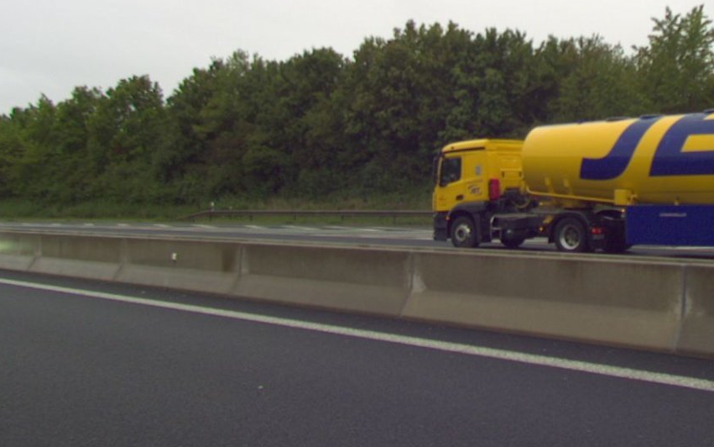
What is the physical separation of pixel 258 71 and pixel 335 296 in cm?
5864

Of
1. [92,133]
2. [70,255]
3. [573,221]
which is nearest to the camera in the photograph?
[70,255]

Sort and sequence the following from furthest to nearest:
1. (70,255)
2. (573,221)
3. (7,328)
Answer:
(573,221) > (70,255) > (7,328)

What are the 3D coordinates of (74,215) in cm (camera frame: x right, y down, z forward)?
(-2414, -78, 7604)

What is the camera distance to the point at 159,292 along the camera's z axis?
14.0 m

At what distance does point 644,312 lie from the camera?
768 centimetres

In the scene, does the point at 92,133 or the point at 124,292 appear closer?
the point at 124,292

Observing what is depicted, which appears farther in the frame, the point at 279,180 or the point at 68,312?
the point at 279,180

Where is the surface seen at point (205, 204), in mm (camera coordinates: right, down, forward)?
(-11317, -1421, 65620)

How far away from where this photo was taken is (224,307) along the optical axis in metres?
11.9

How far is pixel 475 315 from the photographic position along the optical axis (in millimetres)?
9072

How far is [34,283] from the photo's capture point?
16.2 meters

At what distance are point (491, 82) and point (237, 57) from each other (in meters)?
26.7

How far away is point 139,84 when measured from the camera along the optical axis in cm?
7732

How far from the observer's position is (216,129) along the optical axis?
66.0 m

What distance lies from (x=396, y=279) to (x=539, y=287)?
2109mm

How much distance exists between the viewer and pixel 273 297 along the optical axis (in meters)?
11.8

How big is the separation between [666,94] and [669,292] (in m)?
38.9

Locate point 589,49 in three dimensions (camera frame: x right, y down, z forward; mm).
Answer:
(14972, -10846, 52134)

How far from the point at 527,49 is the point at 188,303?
43.5 m

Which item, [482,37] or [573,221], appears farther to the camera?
[482,37]

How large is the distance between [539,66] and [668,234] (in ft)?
119

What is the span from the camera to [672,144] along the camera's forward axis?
18.4 m
